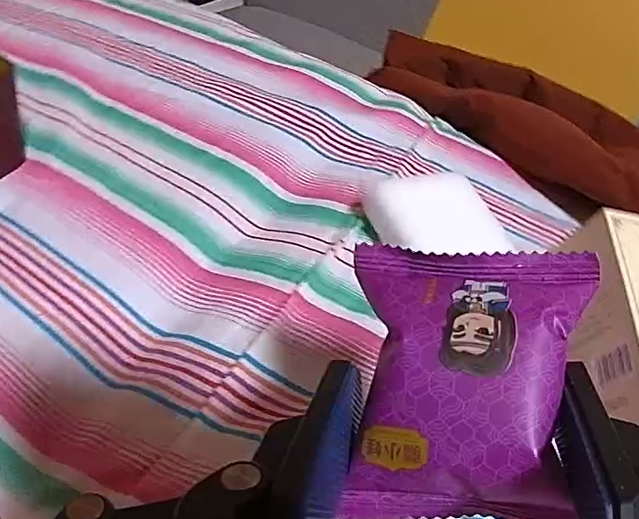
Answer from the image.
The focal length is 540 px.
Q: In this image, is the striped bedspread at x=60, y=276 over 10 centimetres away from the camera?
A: Yep
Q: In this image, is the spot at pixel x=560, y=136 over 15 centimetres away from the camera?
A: Yep
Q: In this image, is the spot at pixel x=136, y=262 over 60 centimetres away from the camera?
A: Nope
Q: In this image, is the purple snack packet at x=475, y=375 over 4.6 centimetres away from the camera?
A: Yep
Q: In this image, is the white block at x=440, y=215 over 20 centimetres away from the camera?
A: Yep
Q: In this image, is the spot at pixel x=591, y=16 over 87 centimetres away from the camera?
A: Nope
